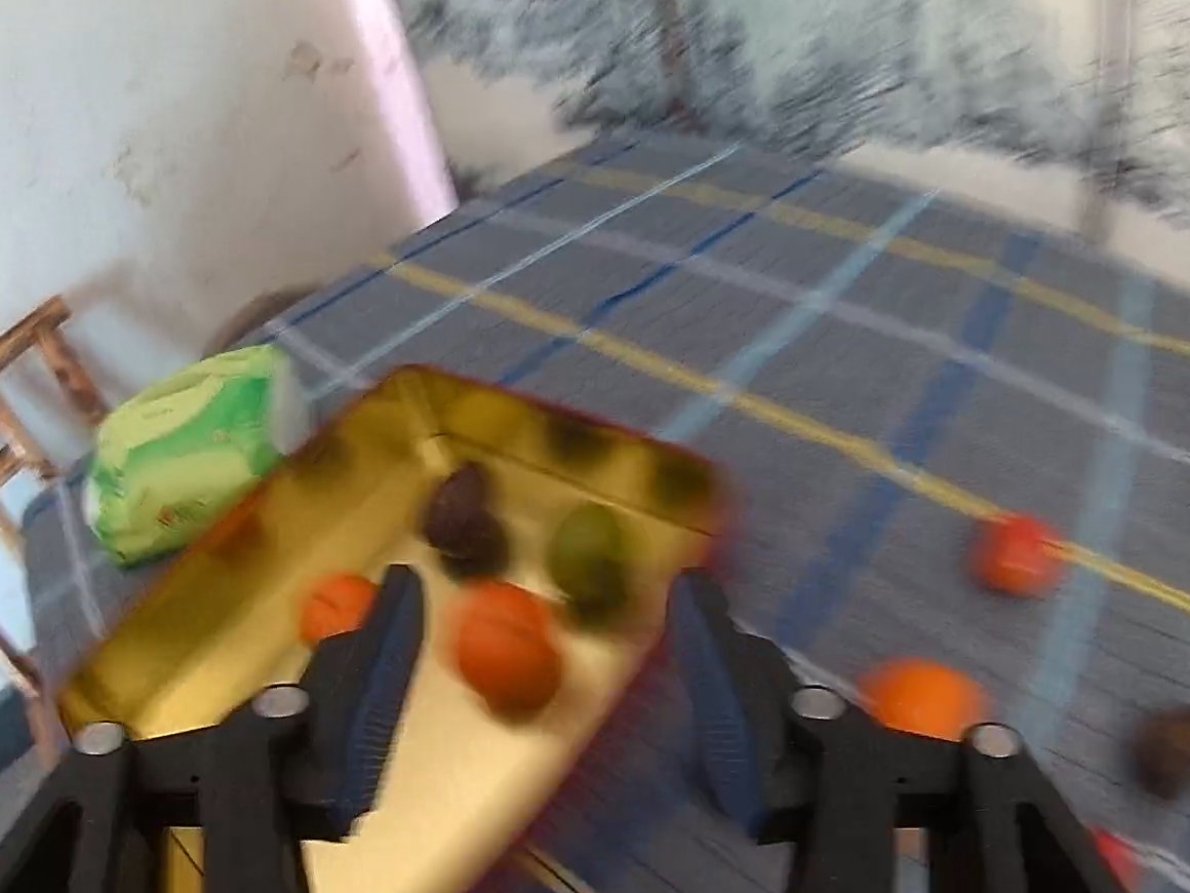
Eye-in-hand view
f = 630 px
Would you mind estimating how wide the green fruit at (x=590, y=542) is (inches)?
1.2 in

